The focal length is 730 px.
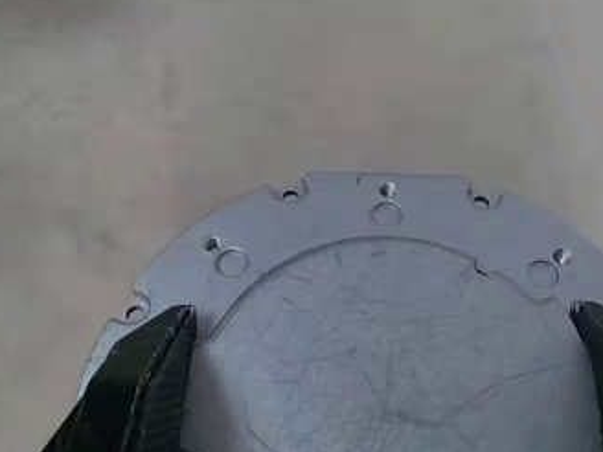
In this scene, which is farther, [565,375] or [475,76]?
[475,76]

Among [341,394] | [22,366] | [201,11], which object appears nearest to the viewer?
[341,394]

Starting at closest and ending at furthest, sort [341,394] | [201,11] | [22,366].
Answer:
[341,394] < [22,366] < [201,11]

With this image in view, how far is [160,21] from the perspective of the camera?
0.615 feet

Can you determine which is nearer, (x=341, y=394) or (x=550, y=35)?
(x=341, y=394)

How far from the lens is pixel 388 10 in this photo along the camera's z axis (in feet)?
0.604

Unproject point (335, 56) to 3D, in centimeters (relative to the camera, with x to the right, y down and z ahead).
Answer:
(0.8, -4.1, 17.6)

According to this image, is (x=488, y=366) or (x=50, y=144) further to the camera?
(x=50, y=144)

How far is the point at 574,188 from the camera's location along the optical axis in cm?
15.0

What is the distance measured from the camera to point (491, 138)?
6.25 inches

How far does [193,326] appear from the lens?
0.338 ft

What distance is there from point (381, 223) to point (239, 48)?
0.277 feet

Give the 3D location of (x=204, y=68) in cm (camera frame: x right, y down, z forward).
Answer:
(-2.3, -3.8, 17.6)

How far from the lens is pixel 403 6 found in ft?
0.605

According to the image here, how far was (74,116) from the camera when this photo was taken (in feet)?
0.556

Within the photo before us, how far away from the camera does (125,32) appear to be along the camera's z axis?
18.6cm

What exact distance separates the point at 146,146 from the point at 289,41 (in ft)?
0.149

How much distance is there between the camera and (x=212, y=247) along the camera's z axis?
116mm

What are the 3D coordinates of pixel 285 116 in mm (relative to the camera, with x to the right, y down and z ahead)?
(-4, -25, 166)

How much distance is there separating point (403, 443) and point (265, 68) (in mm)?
106

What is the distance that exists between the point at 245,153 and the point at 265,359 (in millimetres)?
68
